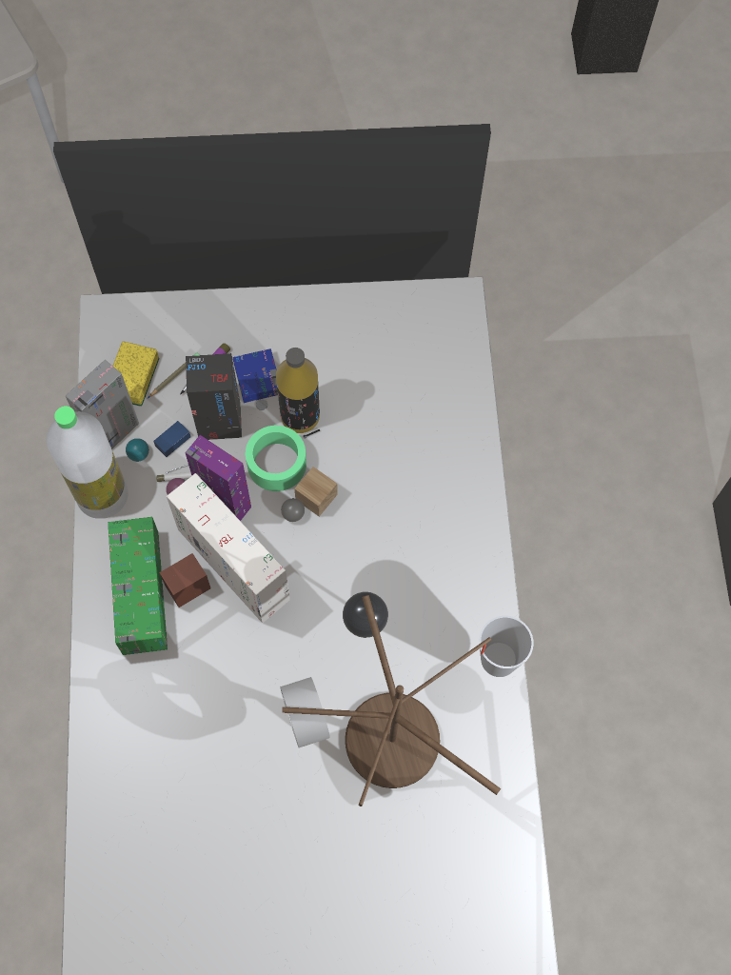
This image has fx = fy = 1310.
**Question:** What's the camera's distance to the box @ (220, 474)? No need to be exact.
**Answer:** 2.0 m

**Question:** quick q: the bottle @ (87, 463) under 3.6 m from the cam?
**Answer:** yes

**Question:** In this picture, how far from the camera is the spot at pixel (405, 747)? No need to be exact.
**Answer:** 2.0 m

**Question:** depth of the pencil @ (169, 378)
No need to be exact.
**Answer:** 2.3 m

**Question:** In this photo, does the spot at pixel (371, 706) lie less than 1 m from the point the shot was taken from?
**Answer:** no

**Question:** Compute the depth of the spot at pixel (279, 402) in camera coordinates. No need to be exact.
**Answer:** 2.2 m

**Question:** Is the spot at pixel (135, 287) farther from the camera than the spot at pixel (260, 409), or is it the other way around?
**Answer:** the spot at pixel (135, 287)

**Question:** How far apart, point to point, are the pencil @ (169, 378) and the bottle @ (87, 463)? No need to be exact.
**Answer:** 0.3 m

